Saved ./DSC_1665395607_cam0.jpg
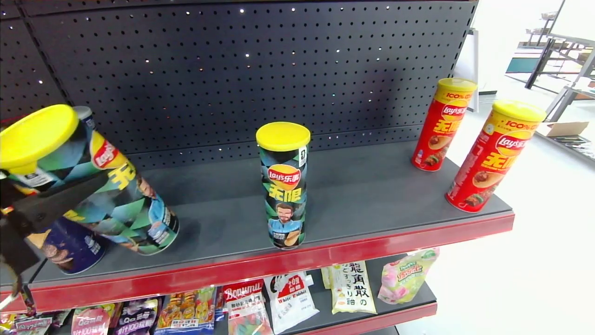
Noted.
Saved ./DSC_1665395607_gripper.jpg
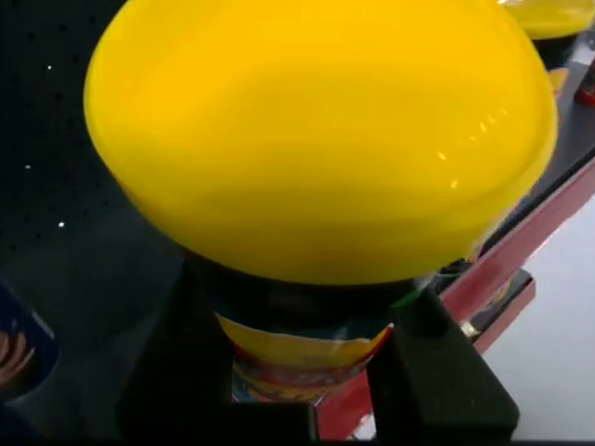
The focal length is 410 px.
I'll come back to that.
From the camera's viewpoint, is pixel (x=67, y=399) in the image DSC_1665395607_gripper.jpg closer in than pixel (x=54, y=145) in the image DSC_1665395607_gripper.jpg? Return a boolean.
true

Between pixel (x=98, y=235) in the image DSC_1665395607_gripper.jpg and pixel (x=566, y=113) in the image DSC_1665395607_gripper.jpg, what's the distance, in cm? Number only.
58

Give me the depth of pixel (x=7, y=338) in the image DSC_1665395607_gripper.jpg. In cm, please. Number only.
24

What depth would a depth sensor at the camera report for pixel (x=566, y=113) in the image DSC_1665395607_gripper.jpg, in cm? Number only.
54

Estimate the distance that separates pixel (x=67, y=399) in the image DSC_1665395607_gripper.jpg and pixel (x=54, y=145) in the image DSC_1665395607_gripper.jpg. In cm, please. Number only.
23

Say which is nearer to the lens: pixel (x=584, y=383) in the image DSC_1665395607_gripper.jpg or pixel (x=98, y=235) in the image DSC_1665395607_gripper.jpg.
pixel (x=98, y=235) in the image DSC_1665395607_gripper.jpg

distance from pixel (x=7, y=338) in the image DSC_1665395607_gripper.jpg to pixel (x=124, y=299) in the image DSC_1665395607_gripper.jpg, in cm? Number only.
10

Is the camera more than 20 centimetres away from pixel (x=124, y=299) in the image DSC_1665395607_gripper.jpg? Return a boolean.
true

